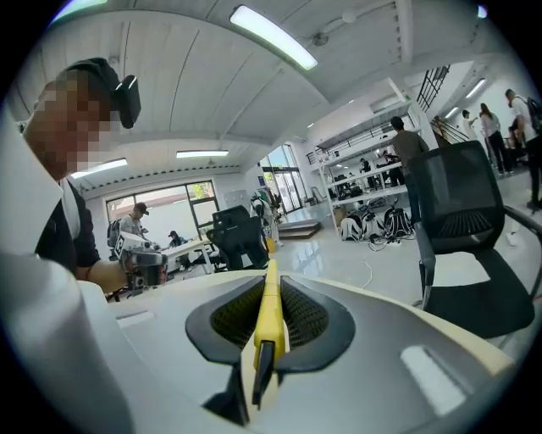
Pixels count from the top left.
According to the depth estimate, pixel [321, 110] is 2.35 m from the camera.
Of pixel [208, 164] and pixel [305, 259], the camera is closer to pixel [305, 259].
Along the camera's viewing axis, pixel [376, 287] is 0.88 m out.
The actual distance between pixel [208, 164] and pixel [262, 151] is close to 1.84 m.
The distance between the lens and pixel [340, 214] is 2.23 m.
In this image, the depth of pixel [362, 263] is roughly 1.30 m.
